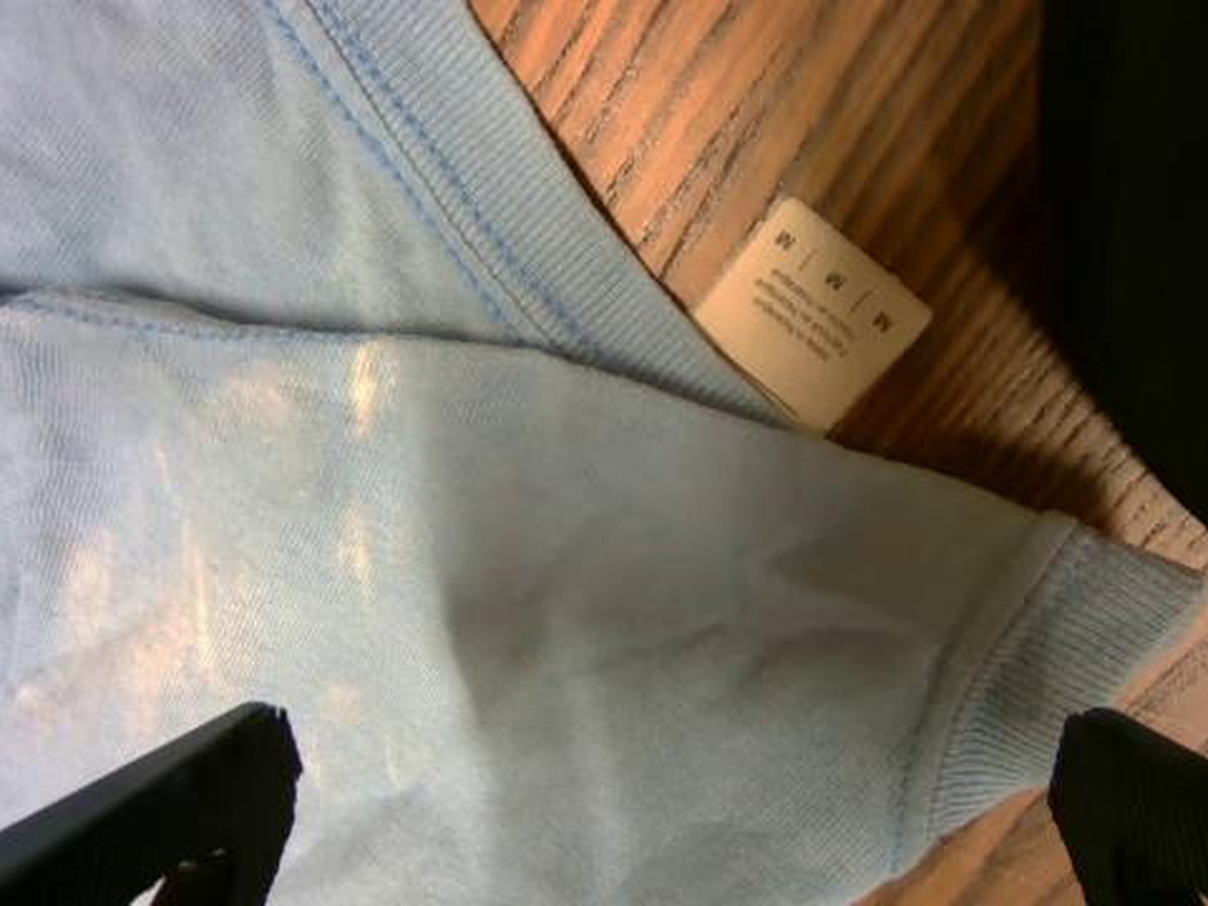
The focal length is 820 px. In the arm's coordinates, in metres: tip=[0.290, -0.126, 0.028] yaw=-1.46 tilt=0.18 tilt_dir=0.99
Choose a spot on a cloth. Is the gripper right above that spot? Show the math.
Cloth: pixel (333, 456)
Spot straight below the gripper: (707, 599)
Gap right in the image ≈ -0.061 m
Gap up in the image ≈ 0.020 m
Image right, in the arm's axes = (cos(yaw), sin(yaw)) = (cos(-1.46), sin(-1.46)) = (0.111, -0.994)
Image up, in the arm's axes = (-sin(yaw), cos(yaw)) = (0.994, 0.111)
Move = gap right × image right + gap up × image up = -0.061 × (0.111, -0.994) + 0.020 × (0.994, 0.111) = (0.013, 0.063) m
Target = tip + move = (0.290, -0.126) + (0.013, 0.063) = (0.303, -0.063) m
Distance to move = √(0.013² + 0.063²) = 0.064 m
Lined up (within 0.02 m)? 0.064 ≥ 0.02, so no
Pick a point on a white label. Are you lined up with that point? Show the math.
White label: pixel (814, 318)
Spot straight below the gripper: (707, 599)
Gap right in the image ≈ 0.014 m
Gap up in the image ≈ 0.045 m
Image right, in the arm's axes = (cos(yaw), sin(yaw)) = (cos(-1.46), sin(-1.46)) = (0.111, -0.994)
Image up, in the arm's axes = (-sin(yaw), cos(yaw)) = (0.994, 0.111)
Move = gap right × image right + gap up × image up = 0.014 × (0.111, -0.994) + 0.045 × (0.994, 0.111) = (0.046, -0.009) m
Target = tip + move = (0.290, -0.126) + (0.046, -0.009) = (0.336, -0.135) m
Distance to move = √(0.046² + (-0.009)²) = 0.047 m
Lined up (within 0.02 m)? 0.047 ≥ 0.02, so no
